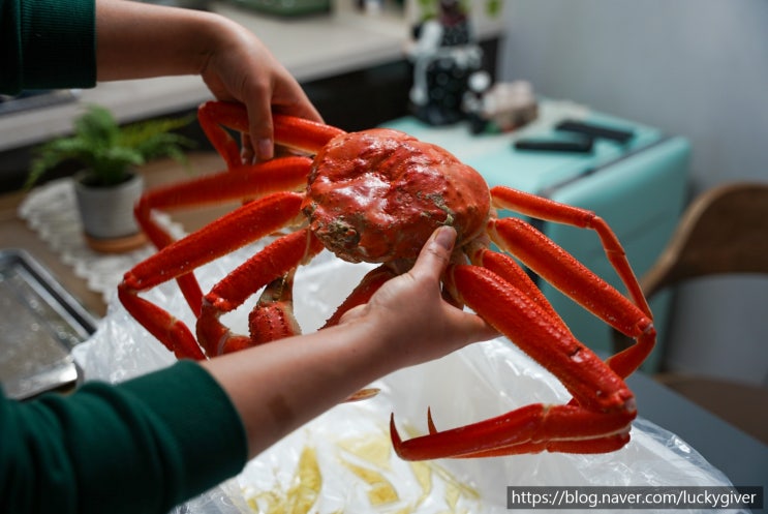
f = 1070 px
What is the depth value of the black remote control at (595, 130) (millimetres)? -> The depth is 1600 mm.
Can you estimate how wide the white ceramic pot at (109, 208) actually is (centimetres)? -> The white ceramic pot at (109, 208): about 7.7 cm.
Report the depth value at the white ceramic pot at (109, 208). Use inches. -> It's about 51.8 in away.
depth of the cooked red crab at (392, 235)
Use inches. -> About 32.3 in.
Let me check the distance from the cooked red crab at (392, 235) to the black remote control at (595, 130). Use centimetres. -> Just about 85.7 cm.
